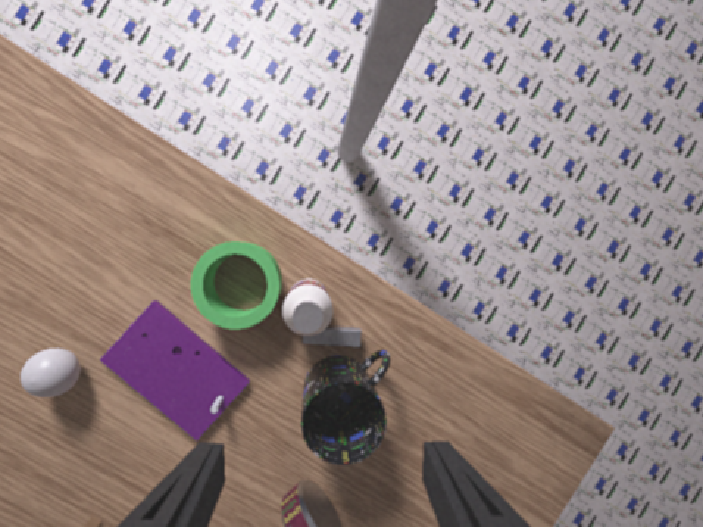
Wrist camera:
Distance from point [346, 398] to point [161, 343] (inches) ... 10
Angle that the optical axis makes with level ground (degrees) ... 83
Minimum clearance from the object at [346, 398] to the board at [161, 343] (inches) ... 3
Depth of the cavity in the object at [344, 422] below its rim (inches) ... 3
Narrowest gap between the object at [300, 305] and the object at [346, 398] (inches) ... 2
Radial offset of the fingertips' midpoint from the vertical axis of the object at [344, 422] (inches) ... 5
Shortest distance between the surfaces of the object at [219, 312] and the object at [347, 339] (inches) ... 2
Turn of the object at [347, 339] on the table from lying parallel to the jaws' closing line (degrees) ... 4
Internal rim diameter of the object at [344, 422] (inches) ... 4
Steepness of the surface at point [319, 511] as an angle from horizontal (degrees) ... 90
